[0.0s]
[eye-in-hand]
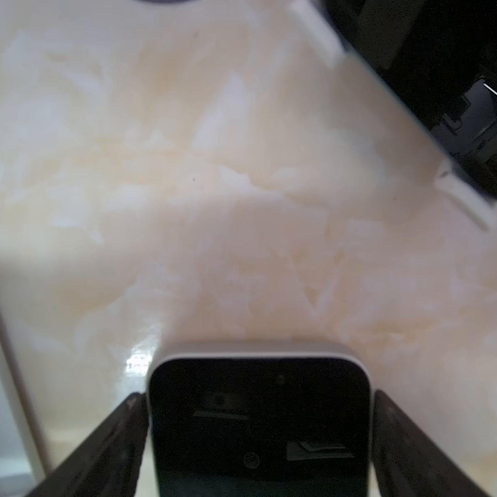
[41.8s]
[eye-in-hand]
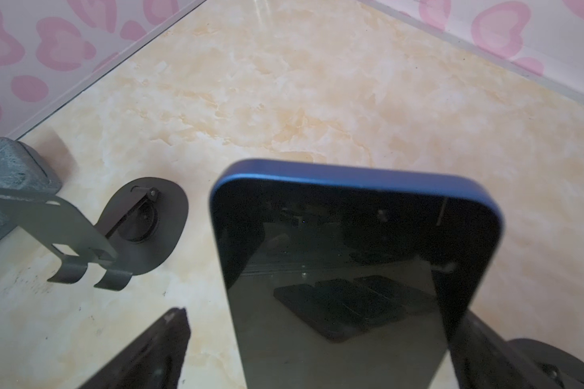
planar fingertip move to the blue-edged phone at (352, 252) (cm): 1.0 to the right / 3.9 up
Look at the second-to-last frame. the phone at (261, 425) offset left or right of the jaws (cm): 0.4 to the right
